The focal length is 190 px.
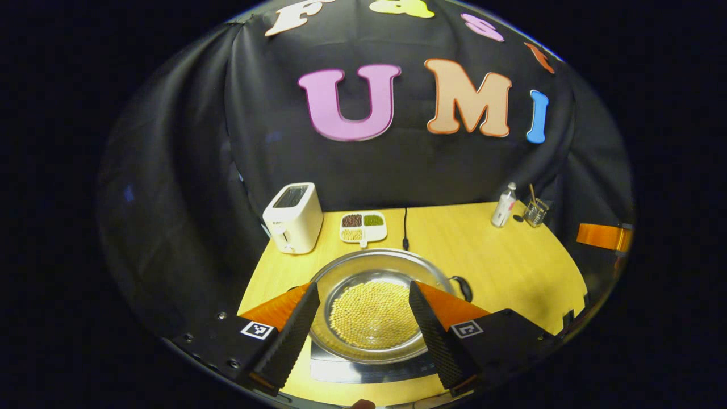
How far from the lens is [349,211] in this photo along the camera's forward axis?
70.4 cm

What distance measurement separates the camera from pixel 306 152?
0.569 metres

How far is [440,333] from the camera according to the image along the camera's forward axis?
6.7cm

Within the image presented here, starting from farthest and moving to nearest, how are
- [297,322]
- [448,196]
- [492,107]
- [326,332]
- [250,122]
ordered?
[448,196], [250,122], [492,107], [326,332], [297,322]

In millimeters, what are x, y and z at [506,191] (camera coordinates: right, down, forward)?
(486, -62, 478)

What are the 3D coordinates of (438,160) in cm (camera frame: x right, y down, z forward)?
(25.1, -17.9, 55.6)

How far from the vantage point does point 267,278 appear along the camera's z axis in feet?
1.409

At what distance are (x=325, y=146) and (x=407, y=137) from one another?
0.264 m

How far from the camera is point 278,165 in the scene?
595mm

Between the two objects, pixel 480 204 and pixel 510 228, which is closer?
pixel 510 228

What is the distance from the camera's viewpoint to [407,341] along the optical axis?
239mm

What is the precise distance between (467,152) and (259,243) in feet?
3.313

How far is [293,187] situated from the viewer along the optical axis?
24.22 inches

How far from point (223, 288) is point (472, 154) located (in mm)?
1144

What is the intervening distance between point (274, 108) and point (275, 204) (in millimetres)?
371

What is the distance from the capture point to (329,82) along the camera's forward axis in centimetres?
41.6

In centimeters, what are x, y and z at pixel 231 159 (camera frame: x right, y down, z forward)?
(-53.8, -22.1, 57.0)

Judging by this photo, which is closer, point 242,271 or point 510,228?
point 510,228

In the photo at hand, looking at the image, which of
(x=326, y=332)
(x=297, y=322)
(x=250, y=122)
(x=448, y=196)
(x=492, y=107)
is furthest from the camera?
(x=448, y=196)

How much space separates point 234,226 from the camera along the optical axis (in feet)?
2.097

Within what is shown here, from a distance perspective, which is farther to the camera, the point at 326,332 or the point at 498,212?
the point at 498,212

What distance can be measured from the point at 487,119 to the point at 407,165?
342 millimetres

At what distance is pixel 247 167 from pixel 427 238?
28.29 inches
